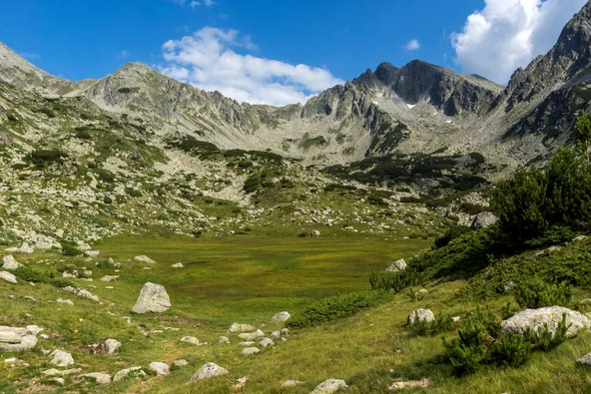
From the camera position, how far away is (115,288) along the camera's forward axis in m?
39.5

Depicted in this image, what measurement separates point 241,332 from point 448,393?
65.8 ft

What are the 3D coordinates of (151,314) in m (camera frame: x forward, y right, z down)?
(31.69, -13.03, 10.65)

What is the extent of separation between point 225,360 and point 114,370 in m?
5.73

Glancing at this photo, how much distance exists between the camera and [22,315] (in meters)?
22.0

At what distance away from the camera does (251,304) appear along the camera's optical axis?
3622cm

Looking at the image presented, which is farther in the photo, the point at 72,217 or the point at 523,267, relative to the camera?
the point at 72,217

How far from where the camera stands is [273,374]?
14.4 meters

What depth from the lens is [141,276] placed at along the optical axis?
152 ft

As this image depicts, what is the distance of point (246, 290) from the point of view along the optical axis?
41.4 meters

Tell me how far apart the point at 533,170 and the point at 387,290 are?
14.0 meters

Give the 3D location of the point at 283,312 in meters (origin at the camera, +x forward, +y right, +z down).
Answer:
(29.24, -1.04, 9.65)

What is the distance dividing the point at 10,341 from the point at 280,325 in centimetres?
1593

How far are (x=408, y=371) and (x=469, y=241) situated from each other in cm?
2356

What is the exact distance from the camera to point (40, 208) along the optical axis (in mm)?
74651

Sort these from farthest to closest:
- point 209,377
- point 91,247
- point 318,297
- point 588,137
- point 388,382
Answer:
point 91,247 > point 318,297 > point 588,137 > point 209,377 > point 388,382

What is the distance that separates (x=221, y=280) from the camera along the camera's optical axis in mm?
45763

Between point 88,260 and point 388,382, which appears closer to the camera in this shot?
point 388,382

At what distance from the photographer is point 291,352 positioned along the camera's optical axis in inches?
694

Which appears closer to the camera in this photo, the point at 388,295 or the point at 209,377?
the point at 209,377

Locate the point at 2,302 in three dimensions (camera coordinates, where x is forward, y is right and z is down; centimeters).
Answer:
(2298, -1920, 695)

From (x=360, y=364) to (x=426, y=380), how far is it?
349 centimetres

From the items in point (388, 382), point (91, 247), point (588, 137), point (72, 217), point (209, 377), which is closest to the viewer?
point (388, 382)
